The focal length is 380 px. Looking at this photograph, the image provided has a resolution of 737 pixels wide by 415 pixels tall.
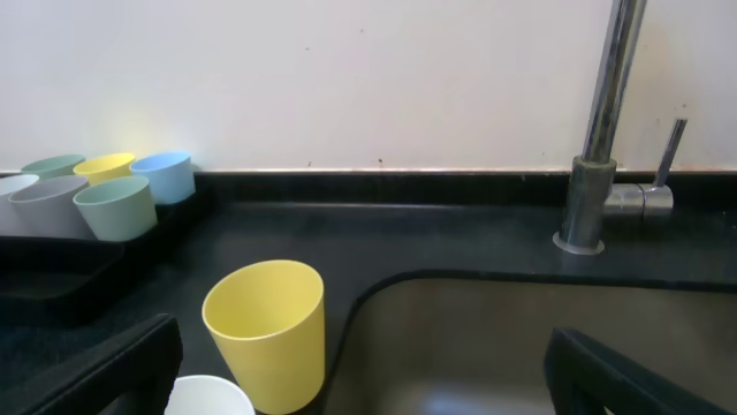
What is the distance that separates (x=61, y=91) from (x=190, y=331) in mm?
481

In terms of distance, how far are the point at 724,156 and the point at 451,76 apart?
33.1 cm

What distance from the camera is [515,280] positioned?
1.194ft

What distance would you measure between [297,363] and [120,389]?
16.7 centimetres

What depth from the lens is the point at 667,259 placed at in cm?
36.3

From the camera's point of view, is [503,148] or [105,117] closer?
[503,148]

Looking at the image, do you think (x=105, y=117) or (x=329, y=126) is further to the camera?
(x=105, y=117)

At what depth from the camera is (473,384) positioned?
0.271 metres

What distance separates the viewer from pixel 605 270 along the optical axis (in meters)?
0.356

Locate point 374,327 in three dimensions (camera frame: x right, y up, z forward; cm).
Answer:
(0.7, -10.1, 32.7)

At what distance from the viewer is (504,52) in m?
0.434

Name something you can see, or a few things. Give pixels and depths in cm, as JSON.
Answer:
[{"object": "chrome faucet", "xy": [599, 128], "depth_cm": 34.3}]

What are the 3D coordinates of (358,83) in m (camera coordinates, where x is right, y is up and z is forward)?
(-0.010, 0.162, 0.480)

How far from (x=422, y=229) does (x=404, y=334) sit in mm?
157

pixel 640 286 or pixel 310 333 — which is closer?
pixel 310 333

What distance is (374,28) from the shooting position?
449mm

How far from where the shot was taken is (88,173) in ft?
1.573

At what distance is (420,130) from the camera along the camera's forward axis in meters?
0.491
